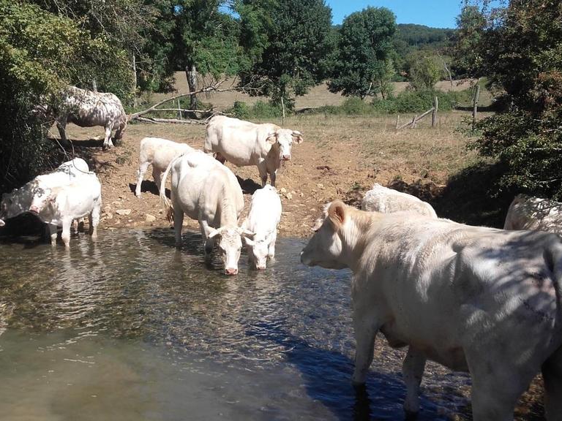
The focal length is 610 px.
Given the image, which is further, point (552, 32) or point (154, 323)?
point (552, 32)

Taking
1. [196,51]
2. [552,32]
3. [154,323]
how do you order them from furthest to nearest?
[196,51] > [552,32] > [154,323]

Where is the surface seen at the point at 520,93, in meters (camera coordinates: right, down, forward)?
(5.85, -2.85, 15.26)

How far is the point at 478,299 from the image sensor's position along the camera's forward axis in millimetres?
4546

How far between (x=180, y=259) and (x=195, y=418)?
22.2ft

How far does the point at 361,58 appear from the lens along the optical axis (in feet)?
218

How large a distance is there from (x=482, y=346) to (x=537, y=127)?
9.57 meters

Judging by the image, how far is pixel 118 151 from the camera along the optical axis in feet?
72.0

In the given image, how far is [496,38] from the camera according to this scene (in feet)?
51.3

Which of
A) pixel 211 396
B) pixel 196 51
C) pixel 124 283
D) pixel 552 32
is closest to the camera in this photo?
pixel 211 396

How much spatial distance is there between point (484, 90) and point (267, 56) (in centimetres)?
2386

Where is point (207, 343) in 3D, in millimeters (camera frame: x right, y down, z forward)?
(-1001, 1806, 8236)

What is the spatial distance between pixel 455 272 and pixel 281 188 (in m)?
13.7

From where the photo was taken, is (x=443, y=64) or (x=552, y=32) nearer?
(x=552, y=32)

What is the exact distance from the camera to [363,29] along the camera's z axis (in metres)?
68.4

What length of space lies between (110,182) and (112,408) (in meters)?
13.5

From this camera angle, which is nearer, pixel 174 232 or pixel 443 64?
pixel 174 232

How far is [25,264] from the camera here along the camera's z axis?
12.3m

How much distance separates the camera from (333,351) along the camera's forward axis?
7.95 metres

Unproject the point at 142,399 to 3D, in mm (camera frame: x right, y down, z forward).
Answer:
(-1524, 2080, 6617)

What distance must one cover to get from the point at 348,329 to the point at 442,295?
13.2 ft

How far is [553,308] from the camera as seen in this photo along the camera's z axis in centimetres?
427

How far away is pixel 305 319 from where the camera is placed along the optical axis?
30.0ft
